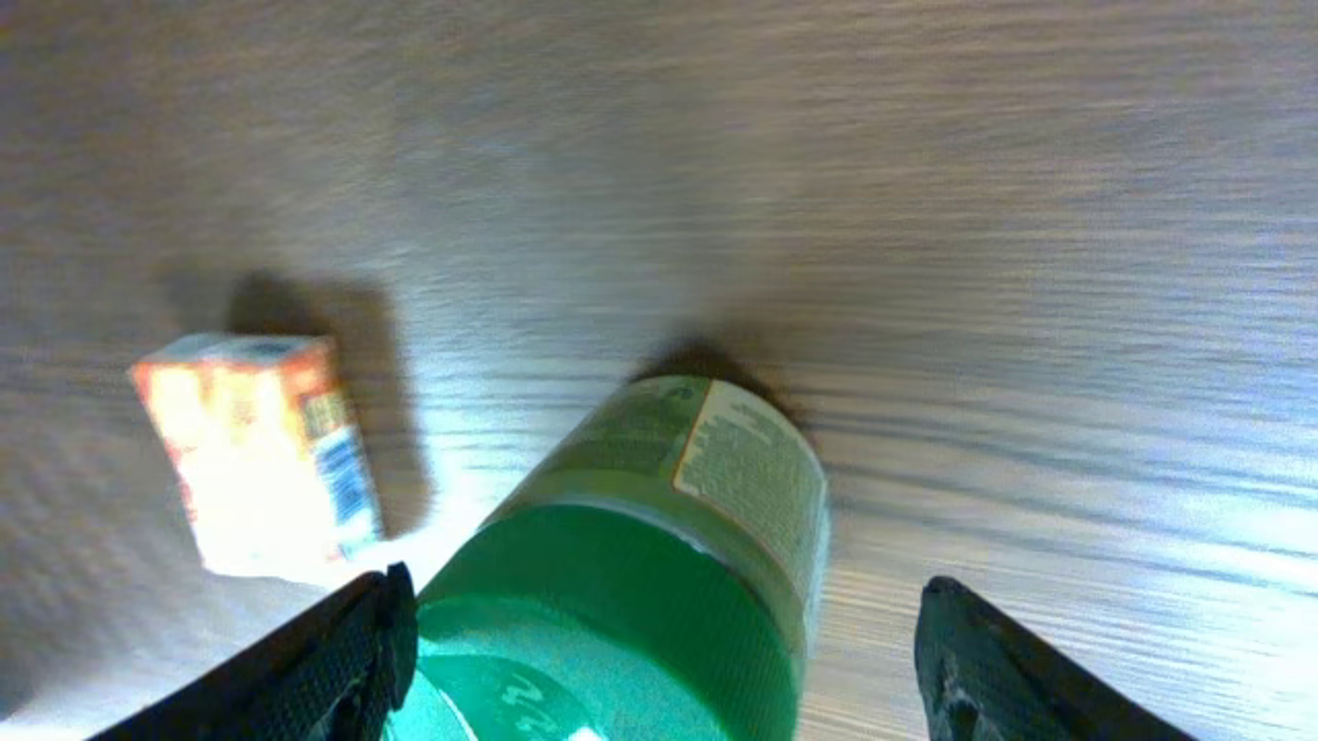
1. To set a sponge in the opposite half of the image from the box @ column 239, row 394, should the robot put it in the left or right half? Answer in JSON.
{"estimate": "right"}
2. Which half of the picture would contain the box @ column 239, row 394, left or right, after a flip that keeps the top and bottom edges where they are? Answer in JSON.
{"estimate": "right"}
